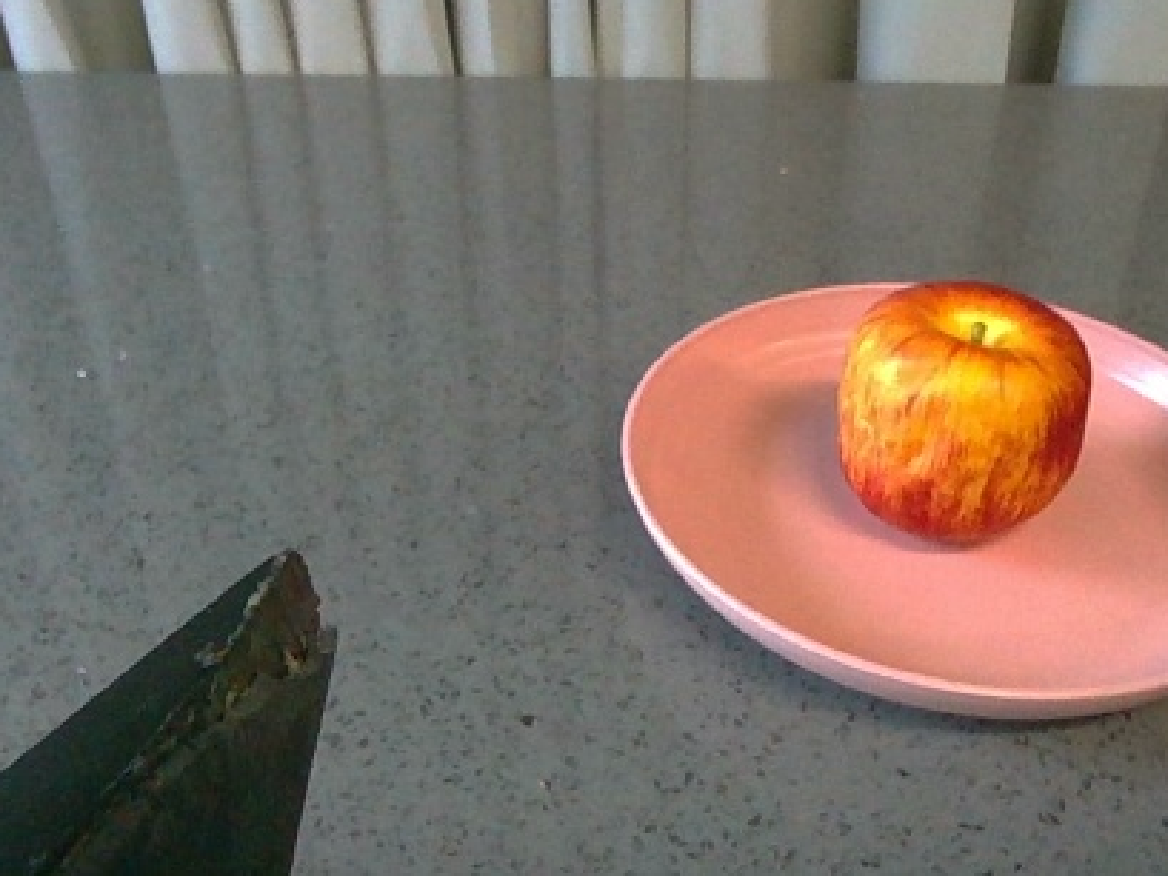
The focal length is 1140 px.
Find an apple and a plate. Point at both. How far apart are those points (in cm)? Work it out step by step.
Apple: pixel (969, 375), depth ~ 29.3 cm
Plate: pixel (1126, 594), depth ~ 30.8 cm
Offset across the image ~ 7.6 cm
Depth offset = 30.8 - 29.3 = 1.5 cm
Distance = sqrt(offset across the image**2 + depth offset**2) = sqrt(7.6**2 + 1.5**2) = 7.7 cm
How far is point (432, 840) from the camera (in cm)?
24.5
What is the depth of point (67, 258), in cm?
49.5
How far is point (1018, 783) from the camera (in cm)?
26.1
